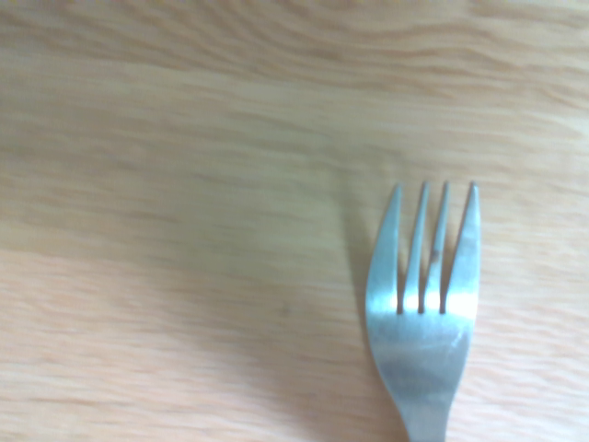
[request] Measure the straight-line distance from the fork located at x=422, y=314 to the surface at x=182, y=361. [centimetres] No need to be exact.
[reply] About 6 centimetres
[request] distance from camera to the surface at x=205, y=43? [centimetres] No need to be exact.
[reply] About 14 centimetres
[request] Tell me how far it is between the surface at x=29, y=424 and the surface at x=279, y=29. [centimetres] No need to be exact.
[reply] About 12 centimetres
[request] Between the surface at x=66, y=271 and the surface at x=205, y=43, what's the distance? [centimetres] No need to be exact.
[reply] About 7 centimetres
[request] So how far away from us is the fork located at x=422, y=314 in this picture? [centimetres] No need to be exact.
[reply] About 14 centimetres
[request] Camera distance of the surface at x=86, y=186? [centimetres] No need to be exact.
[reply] About 14 centimetres
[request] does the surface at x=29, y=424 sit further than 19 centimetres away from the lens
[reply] No
